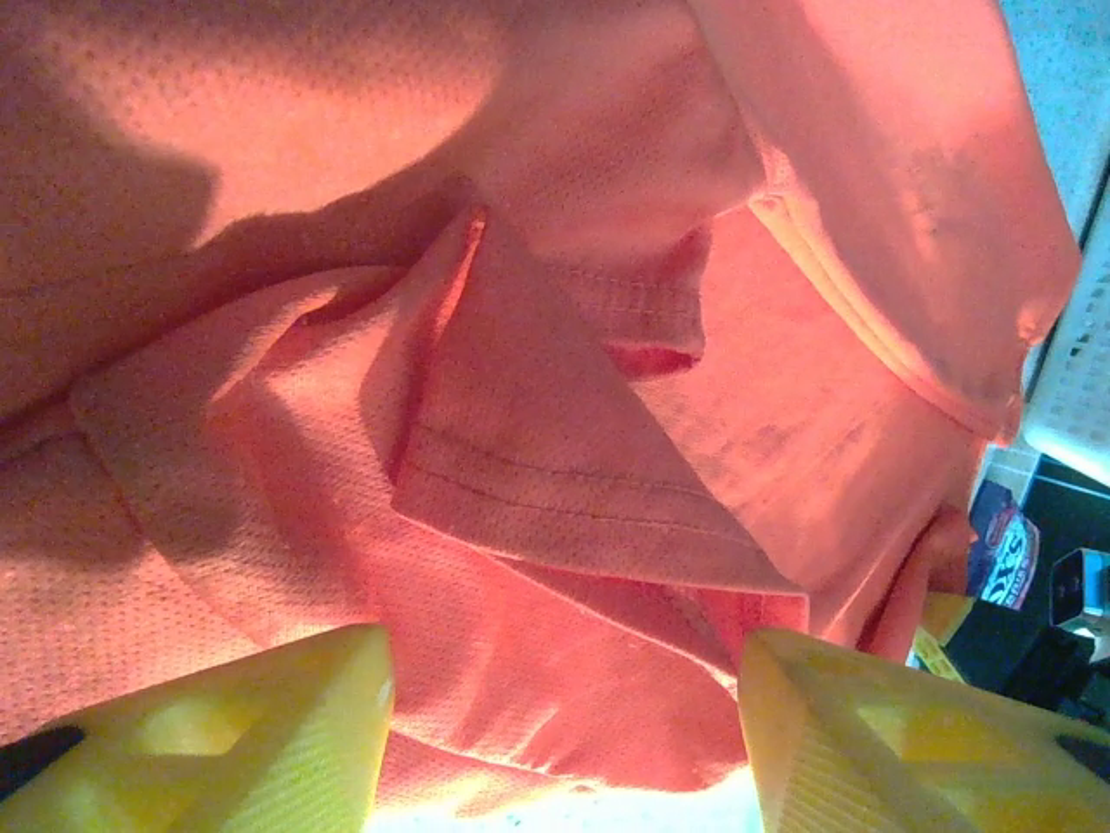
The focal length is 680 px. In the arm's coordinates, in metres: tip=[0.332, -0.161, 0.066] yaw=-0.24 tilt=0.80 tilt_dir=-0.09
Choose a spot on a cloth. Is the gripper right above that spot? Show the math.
Cloth: pixel (526, 446)
Where the gripper would land: (379, 533)
Offset right in the image ≈ 0.016 m
Offset up in the image ≈ 0.019 m
Image right, in the arm's axes = (cos(yaw), sin(yaw)) = (cos(-0.24), sin(-0.24)) = (0.971, -0.238)
Image up, in the arm's axes = (-sin(yaw), cos(yaw)) = (0.238, 0.971)
Move = offset right × image right + offset up × image up = 0.016 × (0.971, -0.238) + 0.019 × (0.238, 0.971) = (0.020, 0.015) m
New position = tip + move = (0.332, -0.161) + (0.020, 0.015) = (0.352, -0.146) m
Distance to move = √(0.020² + 0.015²) = 0.025 m
Lined up (within 0.02 m)? 0.025 ≥ 0.02, so no
